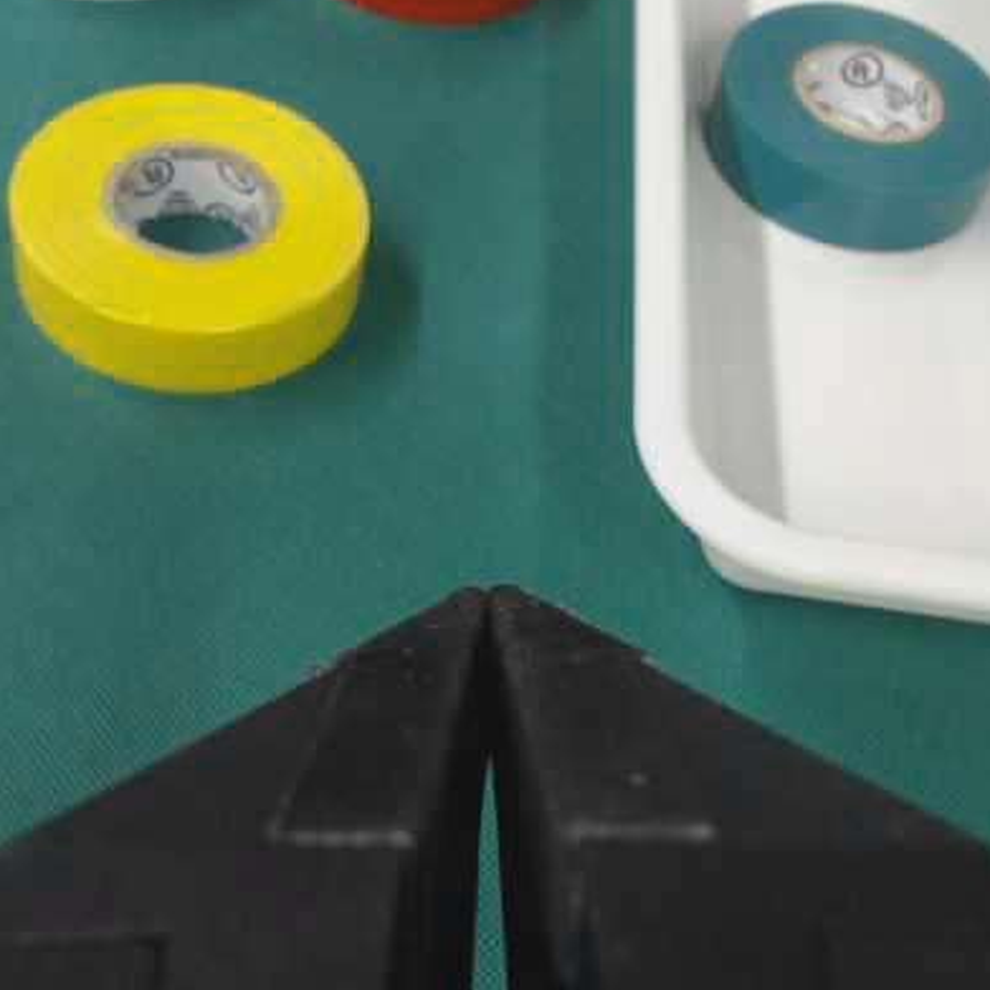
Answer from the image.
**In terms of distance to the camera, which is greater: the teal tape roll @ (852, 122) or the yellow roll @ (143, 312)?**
The teal tape roll.

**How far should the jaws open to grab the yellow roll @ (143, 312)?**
7.0 cm.

